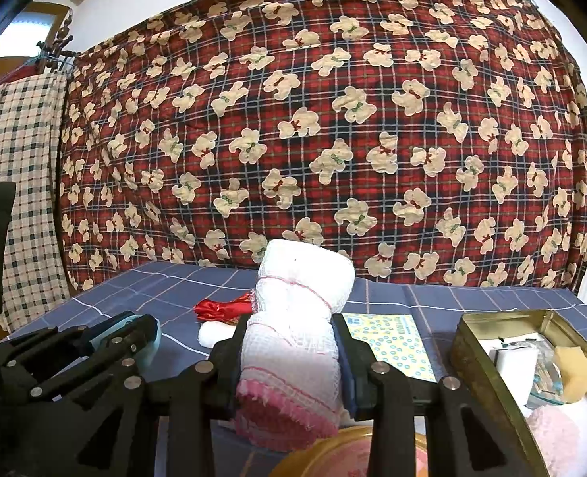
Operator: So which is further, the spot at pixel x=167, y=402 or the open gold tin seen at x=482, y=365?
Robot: open gold tin seen at x=482, y=365
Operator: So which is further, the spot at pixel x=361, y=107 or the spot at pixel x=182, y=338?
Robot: spot at pixel x=361, y=107
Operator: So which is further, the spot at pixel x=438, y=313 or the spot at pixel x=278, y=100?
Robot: spot at pixel x=278, y=100
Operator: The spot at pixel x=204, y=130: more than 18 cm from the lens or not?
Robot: yes
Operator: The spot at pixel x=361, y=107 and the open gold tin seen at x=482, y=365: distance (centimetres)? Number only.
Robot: 42
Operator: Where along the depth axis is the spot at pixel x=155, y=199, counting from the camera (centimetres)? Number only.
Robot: 50
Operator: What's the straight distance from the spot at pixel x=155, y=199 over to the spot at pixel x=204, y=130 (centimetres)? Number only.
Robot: 20
